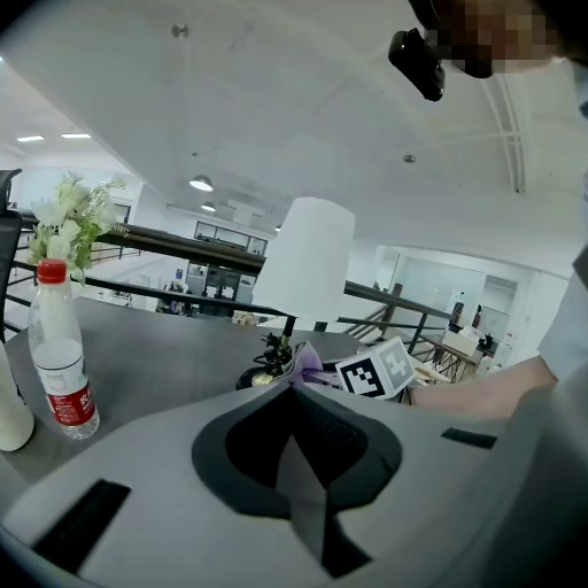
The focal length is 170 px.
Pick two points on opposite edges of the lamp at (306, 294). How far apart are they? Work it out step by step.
True size: about 13.8 cm
Edges: (255, 286), (342, 301)
Apparent size = sqrt((342 - 255)^2 + (301 - 286)^2) = 88 px
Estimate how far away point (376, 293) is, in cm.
107.1
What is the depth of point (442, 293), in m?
3.798
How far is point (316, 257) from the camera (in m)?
0.240
